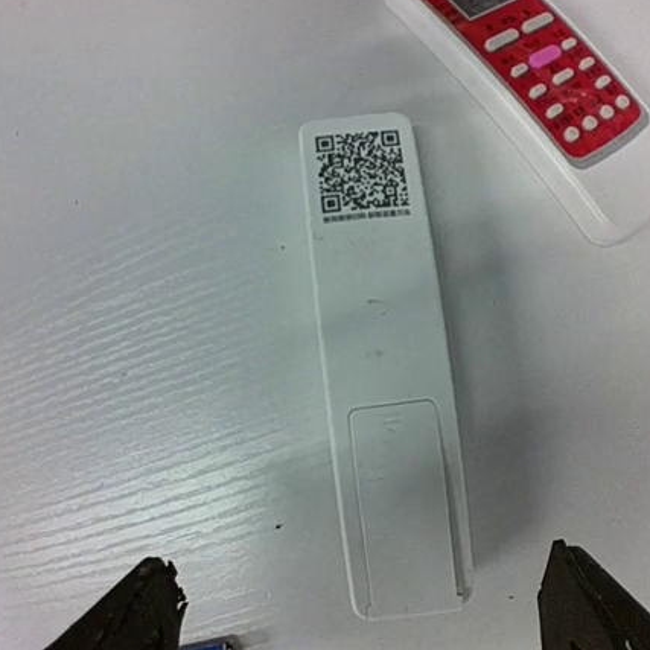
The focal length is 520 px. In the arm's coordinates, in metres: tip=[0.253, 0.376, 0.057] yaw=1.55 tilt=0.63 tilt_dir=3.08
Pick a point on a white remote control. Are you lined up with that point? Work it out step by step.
White remote control: at (393, 423)
Going straight down, the gripper lands at: (352, 538)
Gap right in the picture ≈ 0.011 m
Gap up in the picture ≈ 0.031 m
Picture right, in the arm's axes = (cos(yaw), sin(yaw)) = (cos(1.55), sin(1.55)) = (0.021, 1.000)
Picture up, in the arm's axes = (-sin(yaw), cos(yaw)) = (-1.000, 0.021)
Move = gap right × picture right + gap up × picture up = 0.011 × (0.021, 1.000) + 0.031 × (-1.000, 0.021) = (-0.031, 0.012) m
Target = tip + move = (0.253, 0.376) + (-0.031, 0.012) = (0.222, 0.388) m
Length of the move = √((-0.031)² + 0.012²) = 0.033 m
Lined up (within 0.02 m)? 0.033 ≥ 0.02, so no
